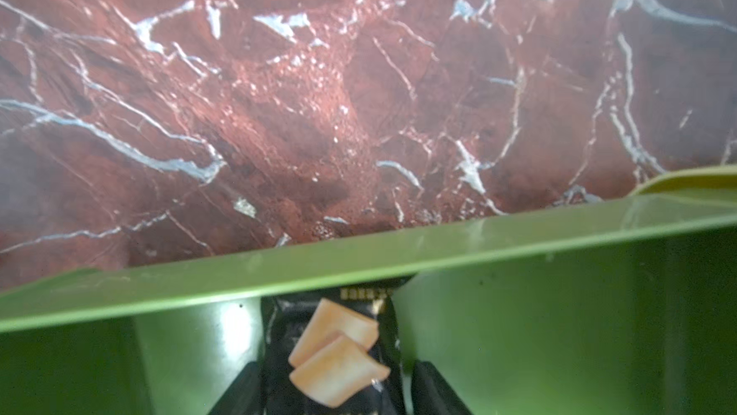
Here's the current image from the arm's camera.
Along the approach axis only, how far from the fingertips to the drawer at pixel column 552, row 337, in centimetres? 1.2
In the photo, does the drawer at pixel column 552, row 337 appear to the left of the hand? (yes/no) No
